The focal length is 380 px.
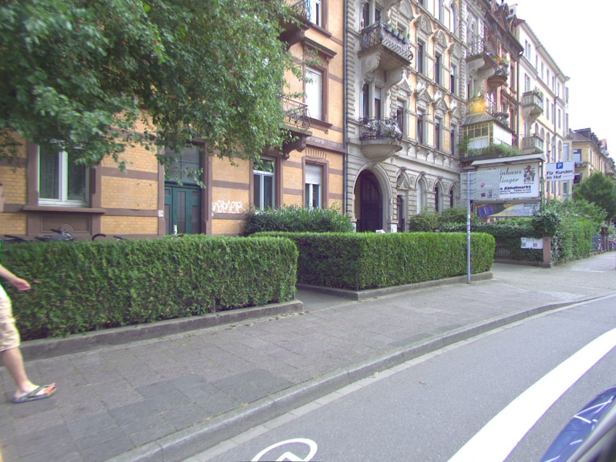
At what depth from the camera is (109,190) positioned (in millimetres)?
9089

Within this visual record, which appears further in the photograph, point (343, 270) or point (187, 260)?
point (343, 270)

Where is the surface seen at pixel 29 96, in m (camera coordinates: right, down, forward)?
(-2.08, -0.97, 2.71)

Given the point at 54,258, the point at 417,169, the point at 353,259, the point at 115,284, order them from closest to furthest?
the point at 54,258 < the point at 115,284 < the point at 353,259 < the point at 417,169

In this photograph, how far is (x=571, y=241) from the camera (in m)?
18.0

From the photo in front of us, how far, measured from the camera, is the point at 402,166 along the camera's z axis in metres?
19.7

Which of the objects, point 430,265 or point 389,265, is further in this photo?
point 430,265

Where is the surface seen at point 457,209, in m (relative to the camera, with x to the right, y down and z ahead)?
(8.41, -1.16, 22.21)

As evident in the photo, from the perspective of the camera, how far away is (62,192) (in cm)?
852

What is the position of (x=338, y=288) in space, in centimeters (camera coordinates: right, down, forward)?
(63, 114, 805)

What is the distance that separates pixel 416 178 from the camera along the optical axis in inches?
823

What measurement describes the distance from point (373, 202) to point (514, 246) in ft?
20.8

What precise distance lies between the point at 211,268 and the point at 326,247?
345 cm

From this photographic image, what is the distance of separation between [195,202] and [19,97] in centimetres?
852

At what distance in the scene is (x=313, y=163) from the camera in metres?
15.0

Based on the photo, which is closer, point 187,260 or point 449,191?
point 187,260

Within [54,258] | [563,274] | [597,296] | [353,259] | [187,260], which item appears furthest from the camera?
[563,274]

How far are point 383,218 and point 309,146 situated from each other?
6.24m

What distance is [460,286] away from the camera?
385 inches

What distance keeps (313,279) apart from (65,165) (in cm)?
635

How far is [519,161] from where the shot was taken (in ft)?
57.6

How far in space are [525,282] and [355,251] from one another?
6.43 metres

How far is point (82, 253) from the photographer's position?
4209 millimetres
